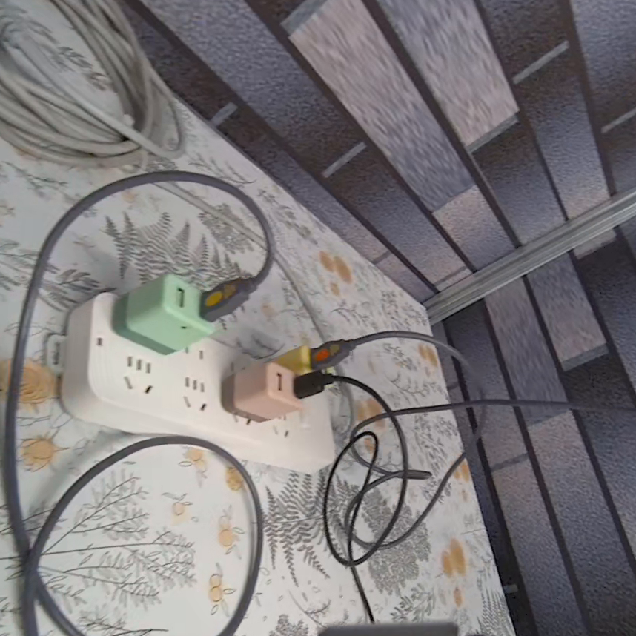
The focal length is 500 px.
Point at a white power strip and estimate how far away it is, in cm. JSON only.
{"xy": [131, 389], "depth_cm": 30.1}
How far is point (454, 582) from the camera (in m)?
0.640
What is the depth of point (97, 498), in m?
0.289
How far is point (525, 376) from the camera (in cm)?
90.9
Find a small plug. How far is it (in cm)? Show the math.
Location: (156, 312)
Edges: (122, 336), (199, 298)
Span in pixels = √((199 − 122)² + (336 − 298)²) = 86 px
Actual span ≈ 5.1 cm
Depth = focal length × actual span / span in pixels = 500 × 5.1 / 86 = 29.7 cm
